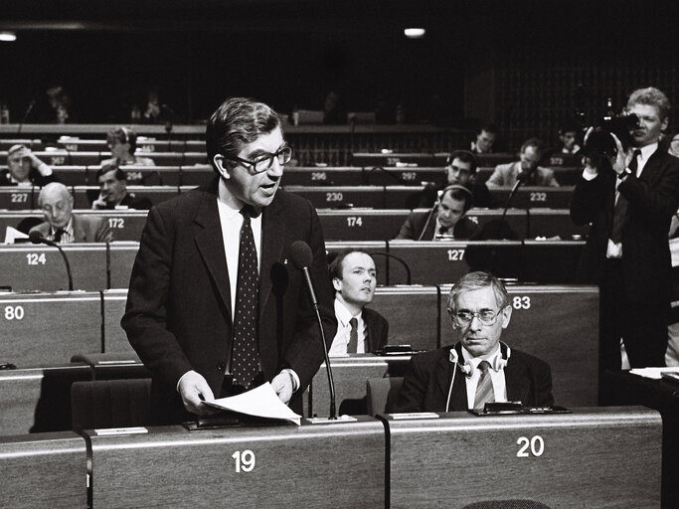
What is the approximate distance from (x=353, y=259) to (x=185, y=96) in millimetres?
12280

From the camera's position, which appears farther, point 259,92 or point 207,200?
point 259,92

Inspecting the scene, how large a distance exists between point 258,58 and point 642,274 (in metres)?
12.5

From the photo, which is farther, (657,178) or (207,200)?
(657,178)

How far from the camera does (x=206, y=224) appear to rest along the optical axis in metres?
2.32

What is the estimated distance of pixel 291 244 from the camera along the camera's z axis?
7.50 ft

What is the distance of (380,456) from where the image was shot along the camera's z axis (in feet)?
6.48

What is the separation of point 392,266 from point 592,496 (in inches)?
143

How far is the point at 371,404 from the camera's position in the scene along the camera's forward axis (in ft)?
10.2

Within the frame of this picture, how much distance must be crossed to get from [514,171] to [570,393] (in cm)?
485

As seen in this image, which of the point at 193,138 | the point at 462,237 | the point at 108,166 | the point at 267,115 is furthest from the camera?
the point at 193,138

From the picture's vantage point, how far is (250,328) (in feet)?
7.61

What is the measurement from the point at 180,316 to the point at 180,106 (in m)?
14.0

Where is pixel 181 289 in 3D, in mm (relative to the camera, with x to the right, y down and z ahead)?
(-354, 79, 2304)

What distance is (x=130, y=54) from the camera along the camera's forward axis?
1610 centimetres

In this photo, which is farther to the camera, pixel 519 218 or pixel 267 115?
pixel 519 218

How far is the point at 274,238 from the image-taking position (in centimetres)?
235

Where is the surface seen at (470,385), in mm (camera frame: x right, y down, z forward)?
(389, 388, 3049)

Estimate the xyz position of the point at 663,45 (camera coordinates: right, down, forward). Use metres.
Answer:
(4.03, -2.60, 12.79)

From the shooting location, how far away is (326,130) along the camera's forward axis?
13140 mm

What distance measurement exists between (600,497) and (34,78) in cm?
1532

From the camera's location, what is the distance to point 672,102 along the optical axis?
12701mm

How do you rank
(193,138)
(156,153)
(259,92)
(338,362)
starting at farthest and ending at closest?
(259,92) → (193,138) → (156,153) → (338,362)
